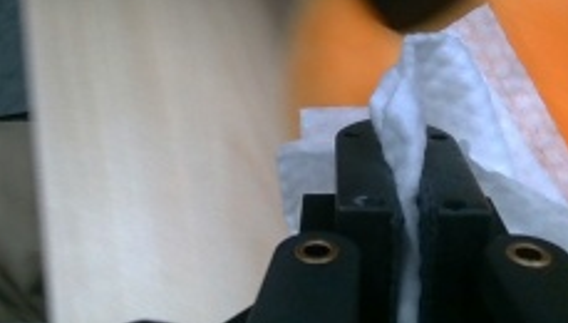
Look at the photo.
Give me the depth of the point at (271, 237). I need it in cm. 18.7 cm
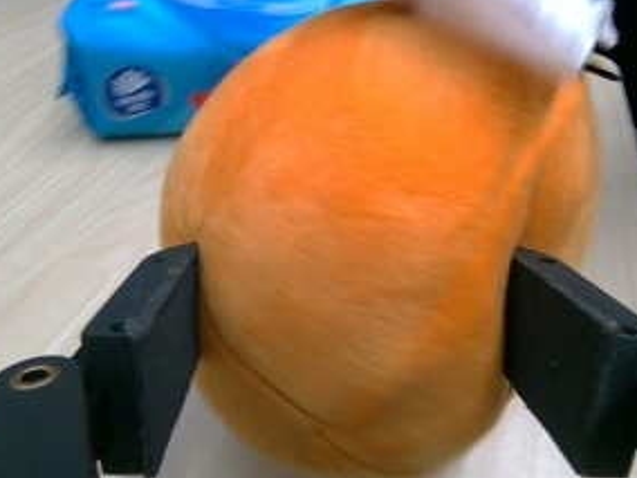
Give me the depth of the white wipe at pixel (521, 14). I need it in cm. 10.4 cm
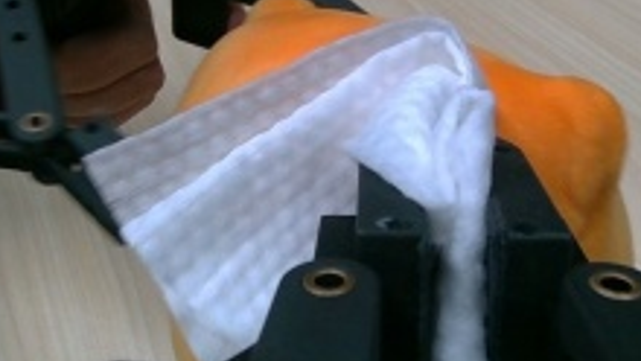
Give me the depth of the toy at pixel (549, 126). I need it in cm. 11.9 cm
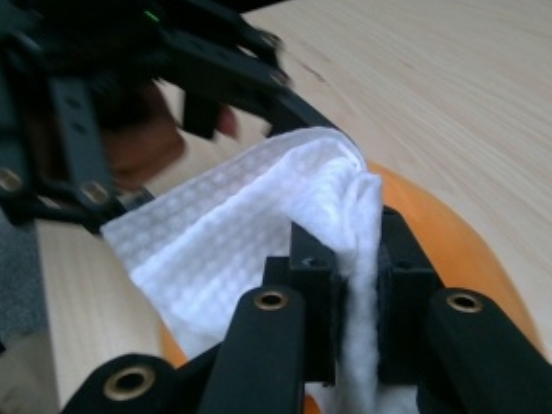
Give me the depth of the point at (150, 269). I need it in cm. 10.0 cm
